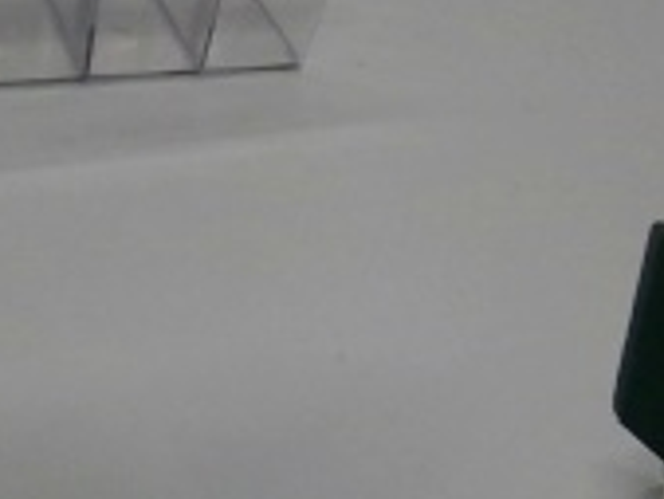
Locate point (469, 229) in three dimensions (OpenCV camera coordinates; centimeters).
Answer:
(4.1, -0.6, 28.3)

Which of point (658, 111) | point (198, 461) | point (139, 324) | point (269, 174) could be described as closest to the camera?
point (198, 461)

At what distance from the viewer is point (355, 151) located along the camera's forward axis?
29.4cm

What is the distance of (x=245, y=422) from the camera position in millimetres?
206

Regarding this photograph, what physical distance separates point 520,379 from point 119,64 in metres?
0.156

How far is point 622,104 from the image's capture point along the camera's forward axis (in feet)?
1.206

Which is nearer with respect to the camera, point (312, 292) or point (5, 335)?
point (5, 335)

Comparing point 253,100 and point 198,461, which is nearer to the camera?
point 198,461

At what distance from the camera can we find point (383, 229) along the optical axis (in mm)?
270

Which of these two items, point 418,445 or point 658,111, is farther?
point 658,111

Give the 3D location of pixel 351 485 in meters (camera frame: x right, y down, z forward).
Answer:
(0.004, 0.055, 0.205)

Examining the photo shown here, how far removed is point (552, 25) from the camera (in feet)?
1.302

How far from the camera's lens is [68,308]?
0.691ft

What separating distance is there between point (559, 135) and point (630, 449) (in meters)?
0.135

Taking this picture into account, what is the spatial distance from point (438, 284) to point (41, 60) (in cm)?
14.0

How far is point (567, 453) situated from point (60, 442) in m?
0.129

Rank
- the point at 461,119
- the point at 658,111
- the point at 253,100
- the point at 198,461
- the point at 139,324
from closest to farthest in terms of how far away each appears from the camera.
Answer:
the point at 198,461 < the point at 139,324 < the point at 253,100 < the point at 461,119 < the point at 658,111

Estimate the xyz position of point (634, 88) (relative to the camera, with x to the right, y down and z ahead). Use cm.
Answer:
(12.0, -6.6, 37.9)

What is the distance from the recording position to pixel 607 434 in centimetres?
24.3

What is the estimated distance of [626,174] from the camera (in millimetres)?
332

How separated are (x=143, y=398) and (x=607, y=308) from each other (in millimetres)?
148

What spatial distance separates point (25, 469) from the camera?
17.8 centimetres
